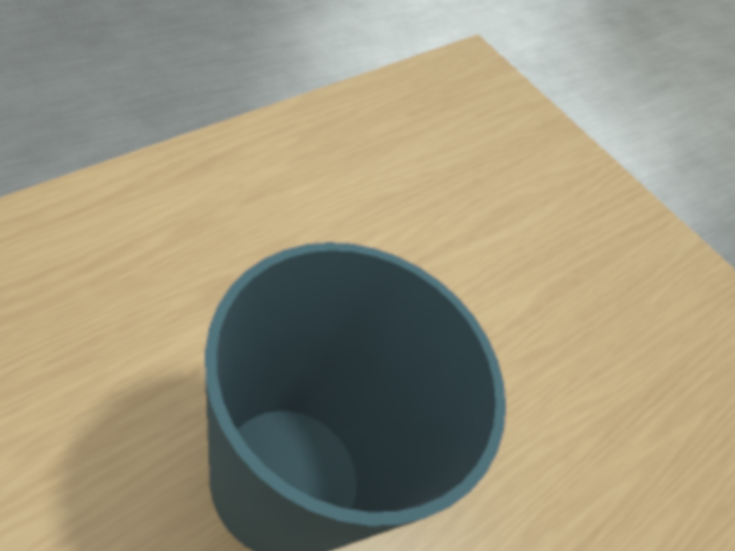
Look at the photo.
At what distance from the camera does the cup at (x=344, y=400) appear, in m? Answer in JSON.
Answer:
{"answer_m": 0.257}
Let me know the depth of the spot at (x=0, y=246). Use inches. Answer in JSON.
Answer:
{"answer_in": 10.8}
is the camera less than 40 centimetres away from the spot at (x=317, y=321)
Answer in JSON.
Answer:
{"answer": true}
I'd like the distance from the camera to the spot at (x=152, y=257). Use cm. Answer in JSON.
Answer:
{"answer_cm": 29.4}
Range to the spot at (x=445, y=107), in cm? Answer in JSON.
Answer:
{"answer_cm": 40.9}
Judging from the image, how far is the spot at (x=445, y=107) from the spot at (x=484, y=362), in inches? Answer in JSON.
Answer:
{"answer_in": 9.4}
